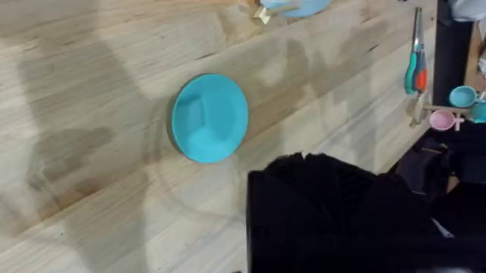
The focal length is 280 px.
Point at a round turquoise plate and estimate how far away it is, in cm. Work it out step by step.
Location: (209, 112)
Opposite edges: (209, 74), (209, 162)
Span in the image = 162 - 74 = 88 px
Real span ~ 11.4 cm
Distance from the camera = focal length * real span / span in the image = 280 * 11.4 / 88 = 36.3 cm
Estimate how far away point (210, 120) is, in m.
0.360
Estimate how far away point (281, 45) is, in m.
0.418
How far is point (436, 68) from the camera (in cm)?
139.3
